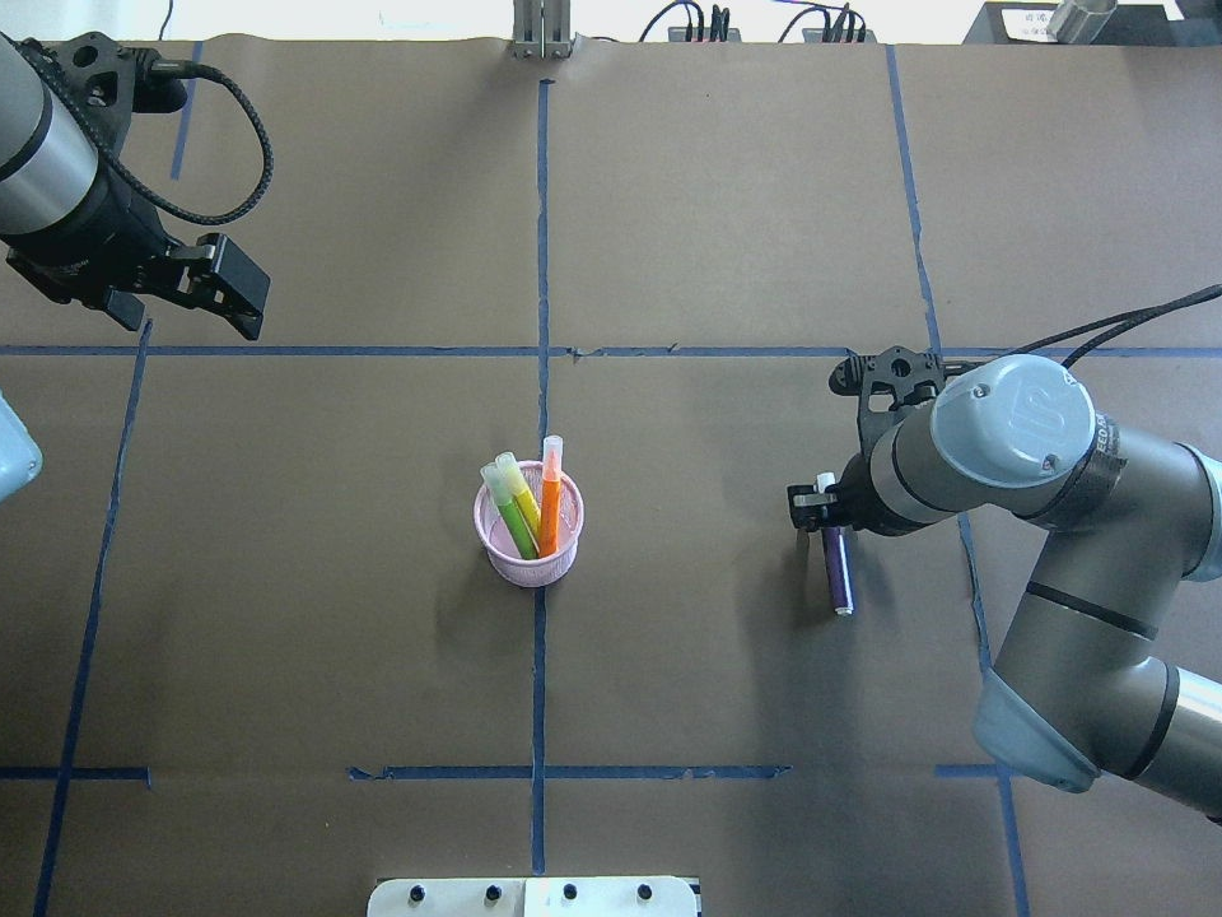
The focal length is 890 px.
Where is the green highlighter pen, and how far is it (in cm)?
(493, 478), 73.6 cm
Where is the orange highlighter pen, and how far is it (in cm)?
(550, 473), 74.1 cm
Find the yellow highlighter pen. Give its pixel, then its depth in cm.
(517, 480), 75.0 cm
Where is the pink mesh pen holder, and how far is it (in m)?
(531, 471), 0.758 m
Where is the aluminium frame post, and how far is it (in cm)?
(541, 28), 99.2 cm
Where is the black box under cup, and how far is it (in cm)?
(1130, 23), 110.6 cm
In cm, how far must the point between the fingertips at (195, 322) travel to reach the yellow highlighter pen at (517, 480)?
27.7
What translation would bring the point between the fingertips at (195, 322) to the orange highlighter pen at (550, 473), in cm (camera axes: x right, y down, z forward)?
25.3, 11.0, 10.2
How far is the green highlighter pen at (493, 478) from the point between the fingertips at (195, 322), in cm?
25.5
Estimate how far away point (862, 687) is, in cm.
78.6
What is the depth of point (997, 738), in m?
0.543
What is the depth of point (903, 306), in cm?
92.7
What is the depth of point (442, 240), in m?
0.944
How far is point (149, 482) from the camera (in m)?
0.848
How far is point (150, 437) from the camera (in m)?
0.856
